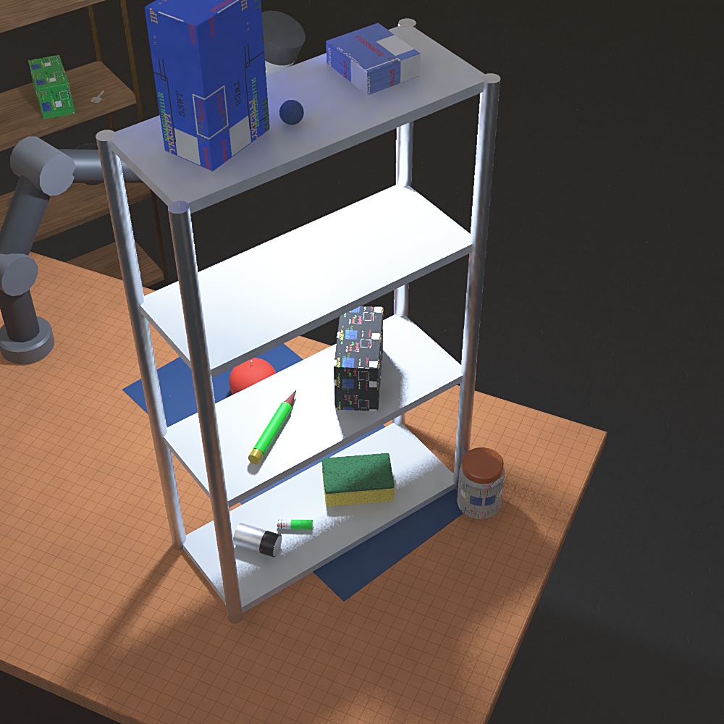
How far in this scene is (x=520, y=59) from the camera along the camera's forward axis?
386.3cm

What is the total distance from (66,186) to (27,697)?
38.58 inches

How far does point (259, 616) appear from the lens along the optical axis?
5.429 ft

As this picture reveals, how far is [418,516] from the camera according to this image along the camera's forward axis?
1774mm

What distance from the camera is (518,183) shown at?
338.9 centimetres

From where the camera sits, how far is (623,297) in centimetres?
304.2

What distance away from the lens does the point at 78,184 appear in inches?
115.58

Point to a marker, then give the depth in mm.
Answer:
[271, 430], 1554 mm

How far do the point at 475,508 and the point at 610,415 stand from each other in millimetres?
1086

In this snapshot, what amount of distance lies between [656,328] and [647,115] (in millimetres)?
942

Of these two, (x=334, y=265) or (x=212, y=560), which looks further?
(x=212, y=560)

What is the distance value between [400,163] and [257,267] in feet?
0.790

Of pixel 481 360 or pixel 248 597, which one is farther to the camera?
pixel 481 360

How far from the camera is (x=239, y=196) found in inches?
132.04

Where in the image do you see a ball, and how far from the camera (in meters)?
[291,112], 1.251 meters

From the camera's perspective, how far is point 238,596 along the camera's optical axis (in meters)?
1.611

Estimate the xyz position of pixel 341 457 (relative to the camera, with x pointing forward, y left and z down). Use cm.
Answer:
(179.4, 3.0, 14.0)

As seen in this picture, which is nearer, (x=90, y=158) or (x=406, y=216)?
(x=406, y=216)

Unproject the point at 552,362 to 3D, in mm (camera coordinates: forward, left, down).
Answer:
(2879, -449, 1)
